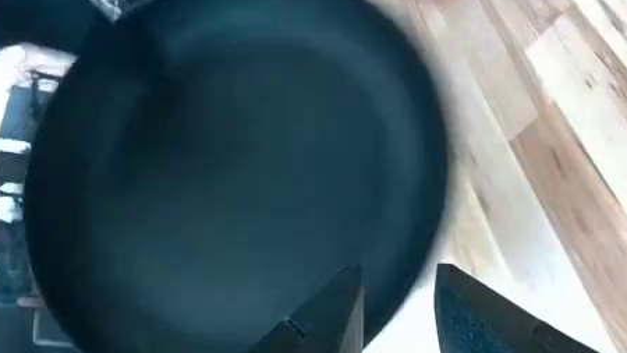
Q1. sideways move needed to align with the black plate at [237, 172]?
A1. left: 2.8 in

Q2. How far to go forward till I'm level with the black plate?
A2. approx. 4.6 in

